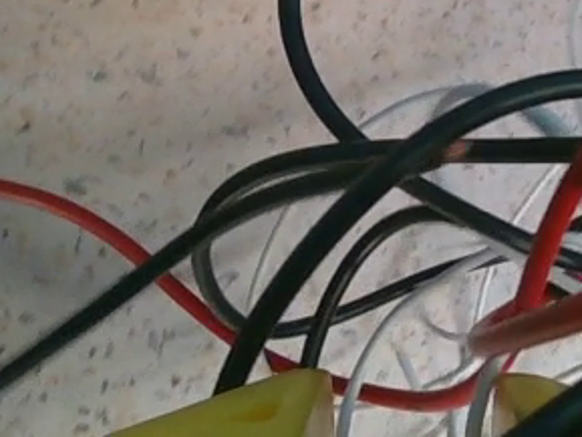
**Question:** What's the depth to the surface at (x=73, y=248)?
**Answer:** Approximately 0.169 m

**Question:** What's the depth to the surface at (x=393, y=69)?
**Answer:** Approximately 0.218 m

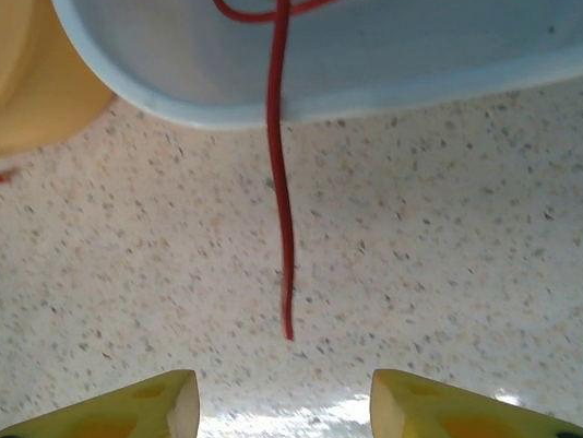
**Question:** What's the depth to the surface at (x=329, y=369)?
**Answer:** Approximately 0.164 m

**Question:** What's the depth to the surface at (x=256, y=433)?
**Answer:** Approximately 0.170 m

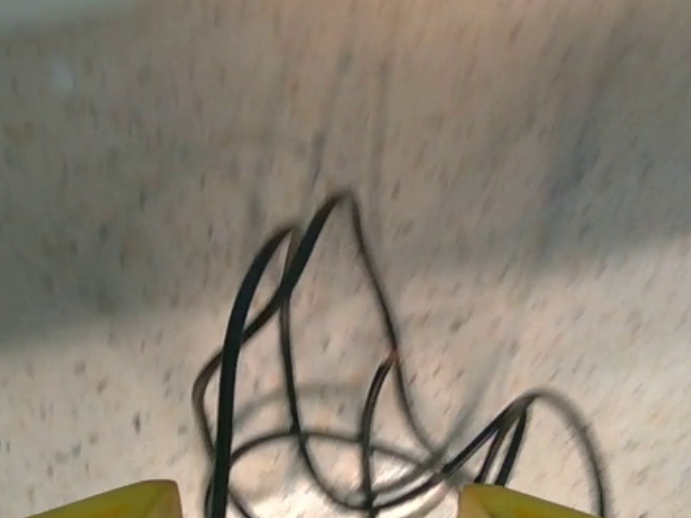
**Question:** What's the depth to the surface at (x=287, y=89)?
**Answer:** Approximately 0.181 m

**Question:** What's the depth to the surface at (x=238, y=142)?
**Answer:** Approximately 0.175 m

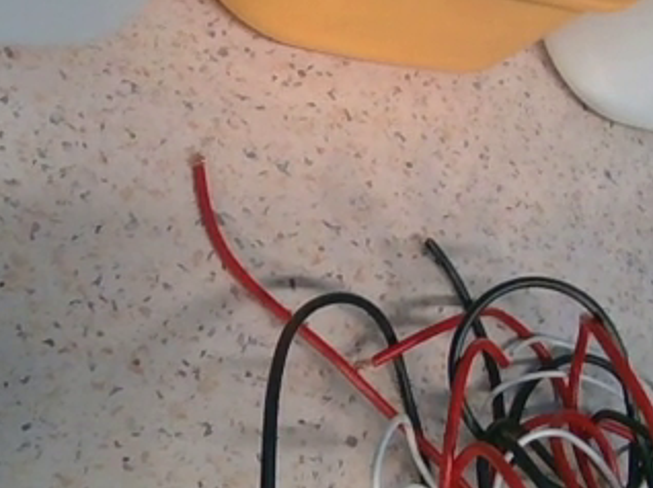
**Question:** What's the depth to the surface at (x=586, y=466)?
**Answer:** Approximately 0.259 m

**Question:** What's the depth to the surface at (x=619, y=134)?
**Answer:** Approximately 0.364 m

